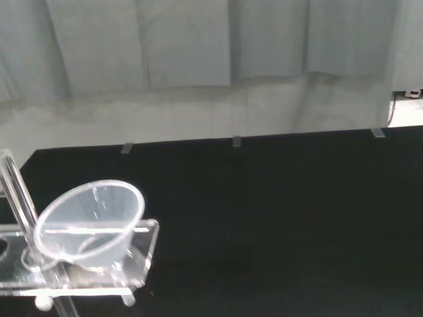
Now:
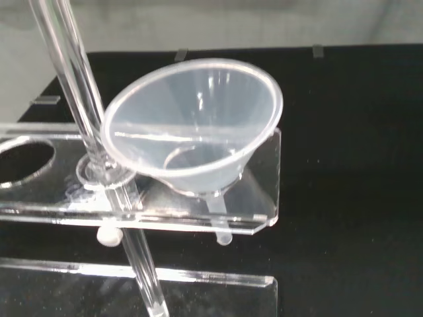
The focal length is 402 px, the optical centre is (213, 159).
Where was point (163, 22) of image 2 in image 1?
[117, 115]
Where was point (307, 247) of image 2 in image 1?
[215, 305]
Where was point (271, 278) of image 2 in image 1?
out of view
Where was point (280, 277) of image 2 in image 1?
out of view
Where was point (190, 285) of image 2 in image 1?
out of view
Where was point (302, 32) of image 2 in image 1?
[237, 119]
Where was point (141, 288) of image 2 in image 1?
out of view
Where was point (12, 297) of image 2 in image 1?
out of view
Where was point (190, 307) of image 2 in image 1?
out of view
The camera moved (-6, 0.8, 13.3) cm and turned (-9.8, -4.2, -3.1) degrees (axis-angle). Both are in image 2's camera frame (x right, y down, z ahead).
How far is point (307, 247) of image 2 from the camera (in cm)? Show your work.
Match in image 1: (215, 305)
Lens distortion: small
Without the rotation = (215, 305) rotated by (9.8, 4.2, 3.1) degrees = (238, 232)
Shift in x = 238 - 307 = -69 px
Pixels from centre = 238 - 213 = 25 px
Depth = (focal length * move right - pixels from centre * move ahead) / shift = (402 * (-6) - 25 * 13.3) / (-69) = (-2412 - 332.5) / (-69) = -2744.5 / (-69) = 39.8 cm
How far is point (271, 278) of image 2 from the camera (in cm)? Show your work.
Match in image 1: out of view, so can't triangulate
Estimated depth: about 37.1 cm
